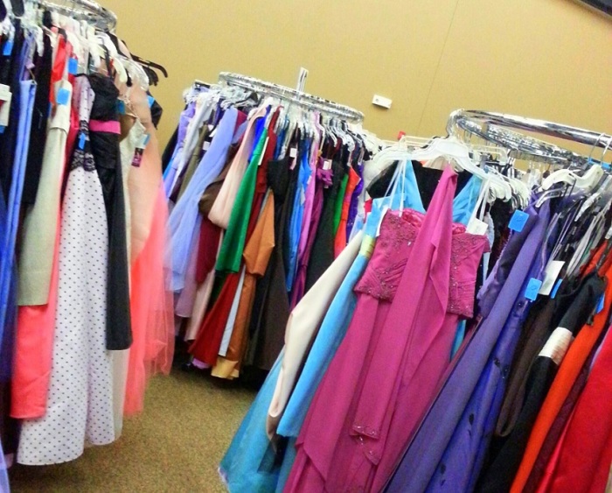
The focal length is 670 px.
### If you measured the white dress located at (78, 321) with a tape, what would you get along its longest side?
(1) 4.3 feet
(2) 20.2 feet
(3) 9.4 feet
(4) 2.0 feet
(1)

### In terms of distance to the camera, which is greater: the light blue dress located at (192, 195) or the black dress located at (113, 213)?
(1) the black dress
(2) the light blue dress
(2)

### Tell me how long the black dress located at (113, 213) is, end to end.
(1) 5.3 feet
(2) 3.2 feet
(2)

### depth from camera for the black hanger located at (150, 65)
(1) 9.5 feet
(2) 2.1 feet
(3) 4.5 feet
(1)

